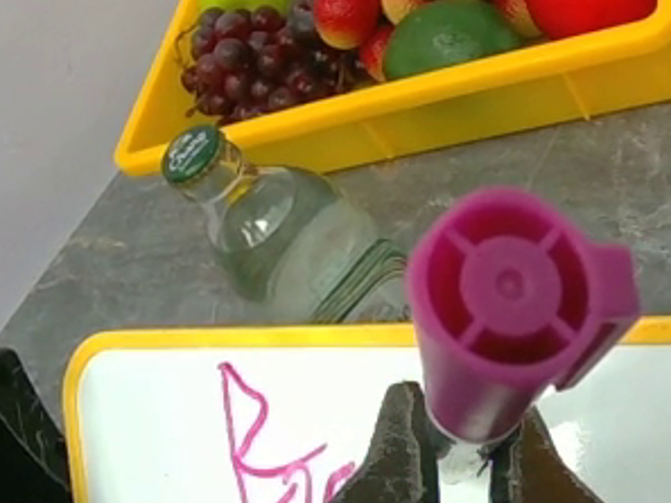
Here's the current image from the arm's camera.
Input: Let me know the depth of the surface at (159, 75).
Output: The depth is 24.9 inches.
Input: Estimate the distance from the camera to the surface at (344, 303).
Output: It's 14.8 inches away.
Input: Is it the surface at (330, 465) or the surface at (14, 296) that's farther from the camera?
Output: Looks like the surface at (14, 296).
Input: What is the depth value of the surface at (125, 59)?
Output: I'd estimate 31.0 inches.
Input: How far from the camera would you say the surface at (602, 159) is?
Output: 17.7 inches, roughly.
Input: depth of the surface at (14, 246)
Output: 30.0 inches or so.
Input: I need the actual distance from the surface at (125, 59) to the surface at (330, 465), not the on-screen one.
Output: It's about 24.3 inches.
